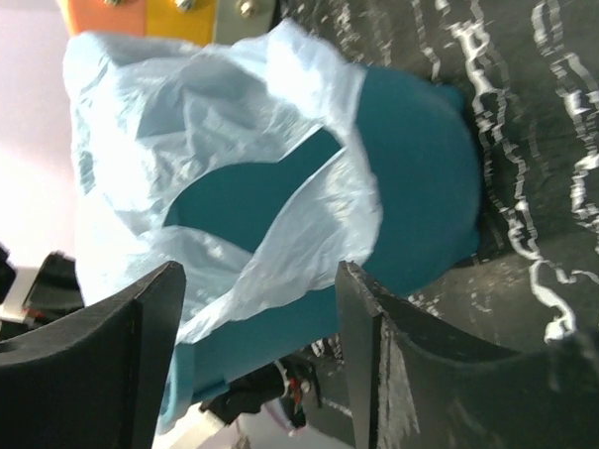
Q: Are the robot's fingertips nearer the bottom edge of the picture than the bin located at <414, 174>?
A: Yes.
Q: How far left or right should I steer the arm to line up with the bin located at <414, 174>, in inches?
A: Close to 3.7 in right.
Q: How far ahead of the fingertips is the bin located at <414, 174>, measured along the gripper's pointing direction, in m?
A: Roughly 0.113 m.
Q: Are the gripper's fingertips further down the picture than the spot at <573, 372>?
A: No.
